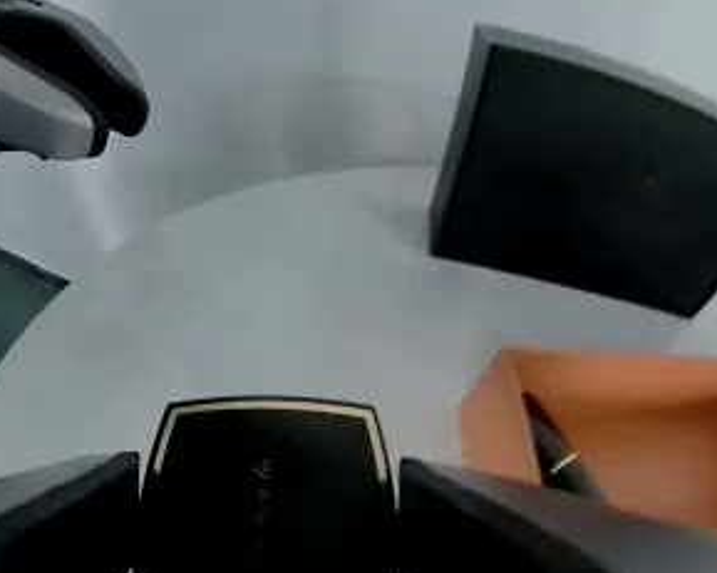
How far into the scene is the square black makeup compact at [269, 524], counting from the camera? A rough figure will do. Close to 9 cm.
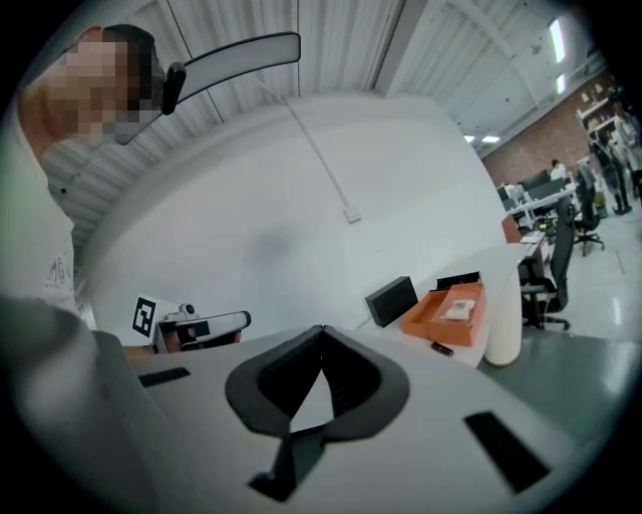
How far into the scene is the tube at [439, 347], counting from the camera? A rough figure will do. Close to 34 cm.
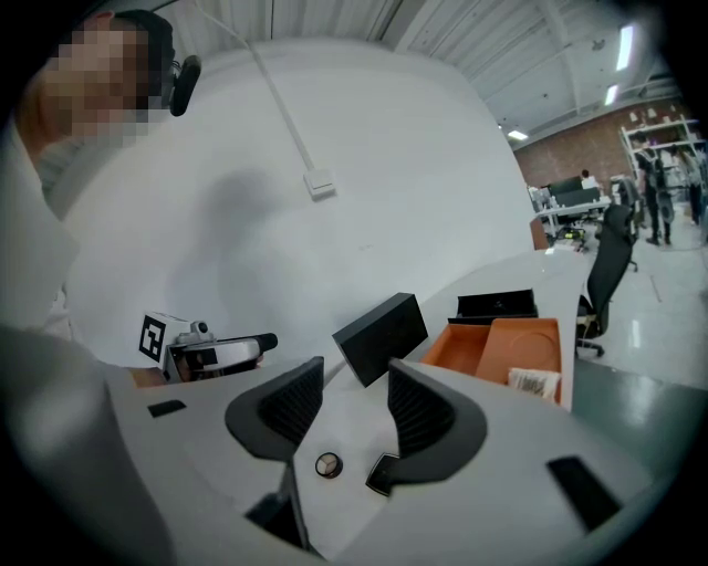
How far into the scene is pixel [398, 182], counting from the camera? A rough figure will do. Close to 63 cm.
